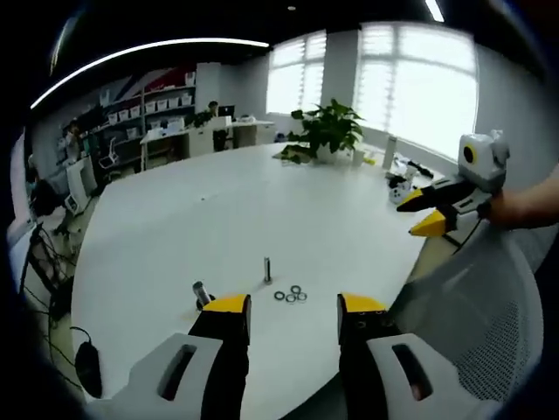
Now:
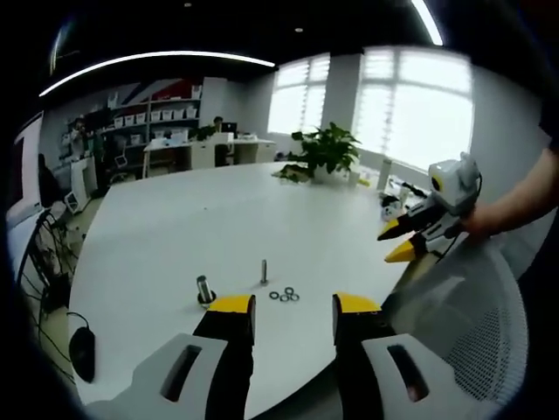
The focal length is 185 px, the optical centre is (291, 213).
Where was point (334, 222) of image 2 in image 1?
[340, 207]
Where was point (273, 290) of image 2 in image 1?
[278, 289]
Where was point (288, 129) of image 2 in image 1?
[287, 109]
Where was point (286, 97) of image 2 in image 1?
[282, 77]
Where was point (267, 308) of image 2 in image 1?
[271, 309]
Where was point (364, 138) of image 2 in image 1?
[366, 115]
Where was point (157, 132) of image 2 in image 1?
[153, 123]
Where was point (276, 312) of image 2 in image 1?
[281, 313]
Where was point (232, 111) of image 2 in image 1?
[228, 94]
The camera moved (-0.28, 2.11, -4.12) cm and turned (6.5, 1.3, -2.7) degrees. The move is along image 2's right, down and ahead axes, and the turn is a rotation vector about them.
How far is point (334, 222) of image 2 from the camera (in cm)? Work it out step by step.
In image 1: (340, 207)
Lens distortion: small
With the camera's turn undone = (340, 207) rotated by (-6.5, -1.3, 2.7) degrees = (335, 230)
Parallax in y = 230 − 222 = 8 px, too small to triangulate
Depth by eye ≈ 62.4 cm
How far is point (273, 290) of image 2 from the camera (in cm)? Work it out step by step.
In image 1: (278, 289)
Lens distortion: small
With the camera's turn undone = (278, 289) rotated by (-6.5, -1.3, 2.7) degrees = (269, 314)
Parallax in y = 314 − 290 = 24 px
Pixels from centre = 314 − 213 = 101 px
Depth = (focal length × move down − pixels from centre × move ahead) / parallax = (185 × 2.11 − 101 × (-4.12)) / 24 = (390.35 − (-416.12)) / 24 = 806.47 / 24 = 33.6 cm
